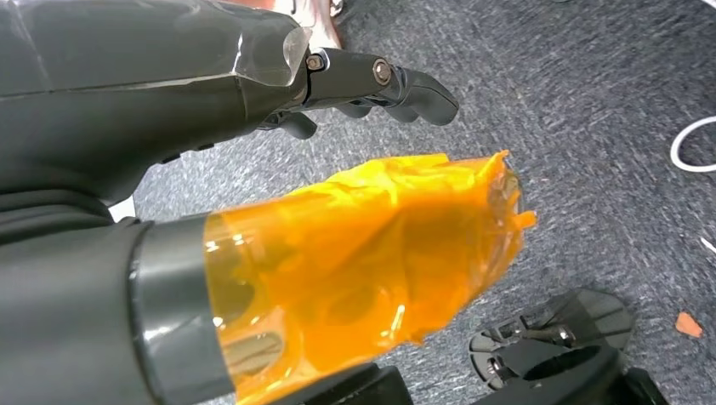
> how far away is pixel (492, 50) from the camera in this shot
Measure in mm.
610 mm.
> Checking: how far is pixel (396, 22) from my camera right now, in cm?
72.1 cm.
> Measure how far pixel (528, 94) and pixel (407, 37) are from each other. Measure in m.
0.261 m.
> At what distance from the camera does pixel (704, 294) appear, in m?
0.439 m.
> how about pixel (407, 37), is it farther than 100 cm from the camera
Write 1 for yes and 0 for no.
0
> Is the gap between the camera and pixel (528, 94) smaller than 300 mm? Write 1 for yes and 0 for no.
0
